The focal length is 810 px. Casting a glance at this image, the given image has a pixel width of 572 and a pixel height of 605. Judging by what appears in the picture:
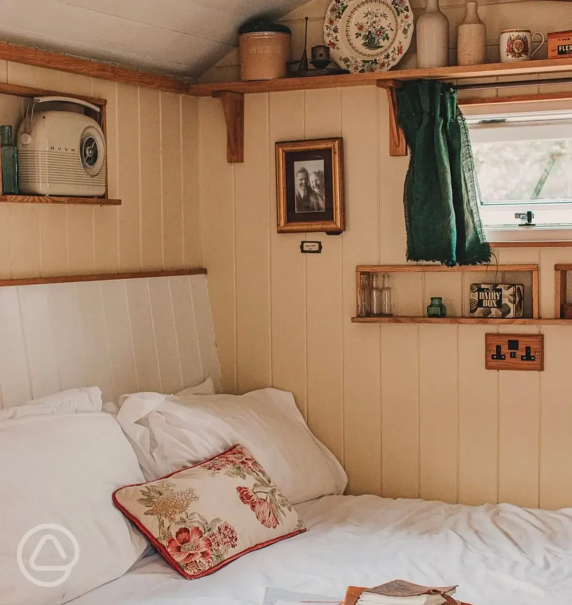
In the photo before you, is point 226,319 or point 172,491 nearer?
point 172,491

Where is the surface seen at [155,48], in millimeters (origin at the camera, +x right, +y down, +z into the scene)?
(-452, -885, 2822)

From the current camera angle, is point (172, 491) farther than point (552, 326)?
No

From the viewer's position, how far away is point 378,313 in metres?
2.97

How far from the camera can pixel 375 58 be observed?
2854mm

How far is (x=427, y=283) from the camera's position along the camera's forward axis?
9.55 ft

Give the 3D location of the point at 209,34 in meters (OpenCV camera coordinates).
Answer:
(-0.27, -0.97, 2.92)

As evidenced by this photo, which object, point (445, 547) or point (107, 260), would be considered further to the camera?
point (107, 260)

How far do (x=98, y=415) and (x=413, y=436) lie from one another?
1.21m

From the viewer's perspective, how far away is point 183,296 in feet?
10.1

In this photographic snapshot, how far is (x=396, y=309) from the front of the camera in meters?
2.96

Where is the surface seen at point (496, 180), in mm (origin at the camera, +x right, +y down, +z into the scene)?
(748, -434, 2887)

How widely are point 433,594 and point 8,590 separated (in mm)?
916

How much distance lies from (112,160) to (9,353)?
32.3 inches

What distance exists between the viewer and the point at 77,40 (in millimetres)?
2549

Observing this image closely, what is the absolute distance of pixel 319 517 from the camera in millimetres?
2617

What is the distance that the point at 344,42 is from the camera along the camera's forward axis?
289cm

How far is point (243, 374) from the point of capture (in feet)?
10.5

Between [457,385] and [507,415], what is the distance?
197mm

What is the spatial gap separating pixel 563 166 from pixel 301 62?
3.25 ft

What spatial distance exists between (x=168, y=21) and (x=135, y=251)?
2.60 feet
